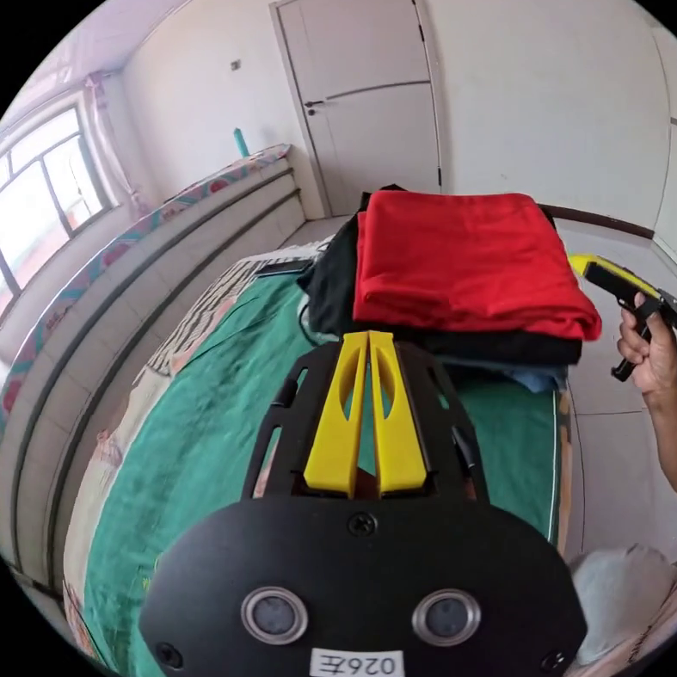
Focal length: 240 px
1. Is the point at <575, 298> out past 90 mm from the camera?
yes
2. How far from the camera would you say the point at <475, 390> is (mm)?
roughly 329 mm
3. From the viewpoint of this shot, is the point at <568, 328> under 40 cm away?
yes
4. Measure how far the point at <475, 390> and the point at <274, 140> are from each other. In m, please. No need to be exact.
roughly 2.49 m
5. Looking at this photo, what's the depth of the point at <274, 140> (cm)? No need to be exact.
roughly 175 cm
